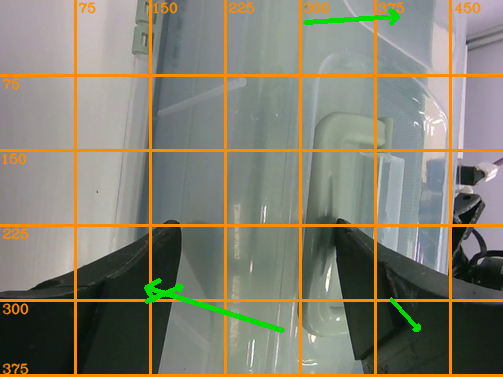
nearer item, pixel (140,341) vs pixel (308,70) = Pixel (140,341)
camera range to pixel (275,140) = 5.0in
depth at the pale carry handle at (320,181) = 5.5in
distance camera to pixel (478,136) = 29.2in
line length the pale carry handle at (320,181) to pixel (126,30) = 9.9in
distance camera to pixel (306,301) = 5.4in
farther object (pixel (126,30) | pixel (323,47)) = Pixel (126,30)
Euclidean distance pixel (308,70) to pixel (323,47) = 0.6in
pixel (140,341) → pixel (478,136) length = 34.8in
